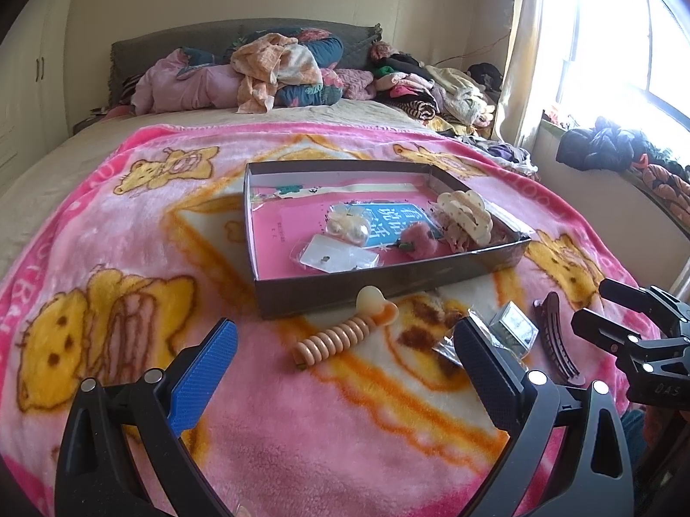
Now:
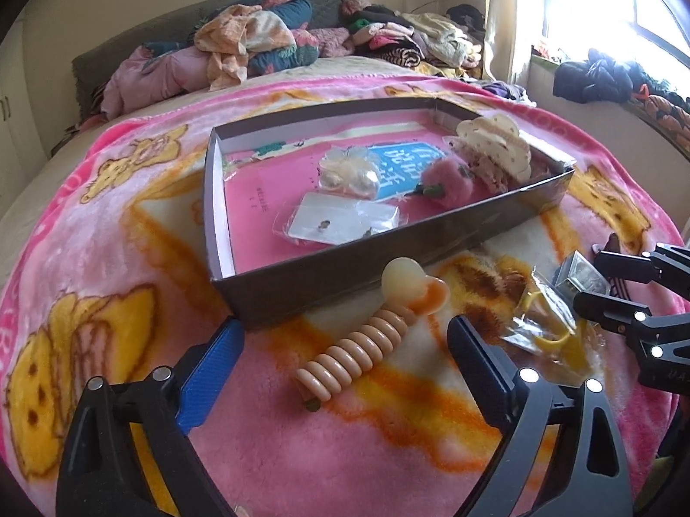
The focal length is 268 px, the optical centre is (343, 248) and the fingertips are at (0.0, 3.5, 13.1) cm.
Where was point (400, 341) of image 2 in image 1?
[363, 338]
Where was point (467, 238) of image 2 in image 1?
[424, 283]
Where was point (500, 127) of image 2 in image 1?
[471, 201]
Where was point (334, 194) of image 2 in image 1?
[335, 238]
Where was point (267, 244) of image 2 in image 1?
[284, 265]
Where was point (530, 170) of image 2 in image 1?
[490, 237]
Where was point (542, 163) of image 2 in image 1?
[501, 232]
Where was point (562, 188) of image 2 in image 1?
[517, 253]
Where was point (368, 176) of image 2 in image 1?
[361, 229]
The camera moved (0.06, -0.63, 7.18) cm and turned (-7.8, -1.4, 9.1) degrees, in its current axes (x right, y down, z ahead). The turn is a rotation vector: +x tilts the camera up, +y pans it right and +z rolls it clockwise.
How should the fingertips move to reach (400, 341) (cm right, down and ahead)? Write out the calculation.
Same point in image 1: (363, 338)
Lens distortion: small
With the camera's turn undone = (363, 338) rotated by (7.8, 1.4, -9.1) degrees = (380, 295)
Parallax in y = 295 − 341 = -46 px
Pixels from centre = 295 − 248 = 47 px
Depth = (focal length × move down − pixels from centre × move ahead) ÷ parallax = (268 × (-0.63) − 47 × 7.18) ÷ (-46) = (-168.84 − 337.46) ÷ (-46) = -506.3 ÷ (-46) = 11.0 cm
Right of the camera ≈ 2.5 cm
Down from the camera ≈ 4.1 cm
From the fingertips = (right, down, depth) − fingertips = (2.5, 4.1, 11.0) − (0.0, 3.5, 13.1) = (2.5, 0.6, -2.1) cm
Between the fingers? maybe
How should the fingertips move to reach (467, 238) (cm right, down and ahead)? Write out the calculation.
Same point in image 1: (424, 283)
Lens distortion: too large to triangulate
Depth by eye ≈ 14.8 cm
Right of the camera ≈ 7.4 cm
Down from the camera ≈ -0.5 cm
From the fingertips = (right, down, depth) − fingertips = (7.4, -0.5, 14.8) − (0.0, 3.5, 13.1) = (7.4, -4.0, 1.7) cm
Between the fingers? no
